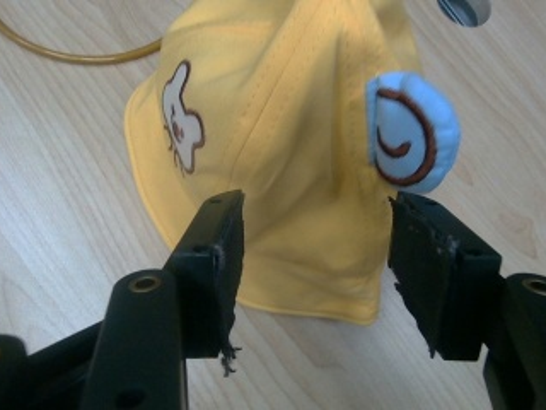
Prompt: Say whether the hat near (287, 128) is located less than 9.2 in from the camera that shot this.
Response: Yes

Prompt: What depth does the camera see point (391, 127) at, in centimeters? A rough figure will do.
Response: Roughly 13 cm

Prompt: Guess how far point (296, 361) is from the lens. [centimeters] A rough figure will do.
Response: Roughly 22 cm

